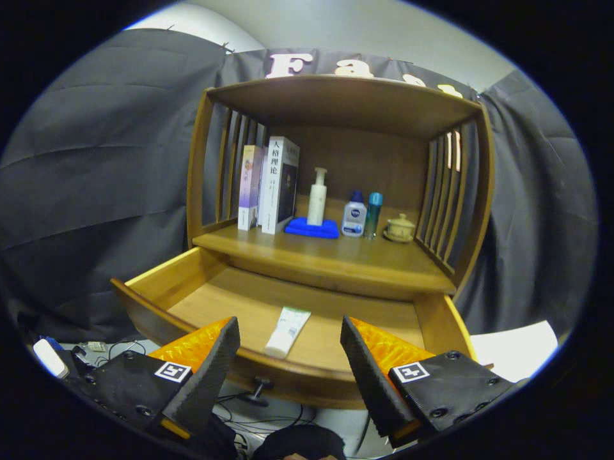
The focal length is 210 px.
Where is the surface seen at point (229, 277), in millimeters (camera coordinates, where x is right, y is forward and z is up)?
(-185, 469, -131)

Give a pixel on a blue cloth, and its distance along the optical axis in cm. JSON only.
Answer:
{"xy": [313, 228], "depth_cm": 52.6}

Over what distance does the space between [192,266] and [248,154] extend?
1.050 feet

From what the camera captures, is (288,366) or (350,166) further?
(350,166)

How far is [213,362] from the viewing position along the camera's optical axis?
0.08 m

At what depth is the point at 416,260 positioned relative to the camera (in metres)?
0.41

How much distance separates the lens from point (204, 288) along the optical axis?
1.320 ft

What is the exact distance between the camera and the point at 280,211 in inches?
20.46

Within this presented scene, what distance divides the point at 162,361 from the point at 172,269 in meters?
0.32

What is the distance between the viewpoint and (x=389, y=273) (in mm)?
342

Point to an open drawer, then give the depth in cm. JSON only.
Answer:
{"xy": [290, 319], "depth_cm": 33.0}

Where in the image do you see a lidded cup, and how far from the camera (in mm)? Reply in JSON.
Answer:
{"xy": [400, 227], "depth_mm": 541}

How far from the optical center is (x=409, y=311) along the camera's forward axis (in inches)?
15.64

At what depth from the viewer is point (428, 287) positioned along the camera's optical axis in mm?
295

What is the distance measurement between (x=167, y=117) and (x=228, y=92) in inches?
25.56

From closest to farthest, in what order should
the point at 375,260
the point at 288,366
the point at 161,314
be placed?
the point at 288,366
the point at 161,314
the point at 375,260

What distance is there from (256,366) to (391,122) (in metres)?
0.64

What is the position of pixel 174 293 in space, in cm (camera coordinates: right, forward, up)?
(-25.1, 32.2, -13.7)

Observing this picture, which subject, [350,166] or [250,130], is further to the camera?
[350,166]

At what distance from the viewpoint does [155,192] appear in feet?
2.42

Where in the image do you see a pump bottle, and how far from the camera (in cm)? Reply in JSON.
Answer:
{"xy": [318, 197], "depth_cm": 56.5}
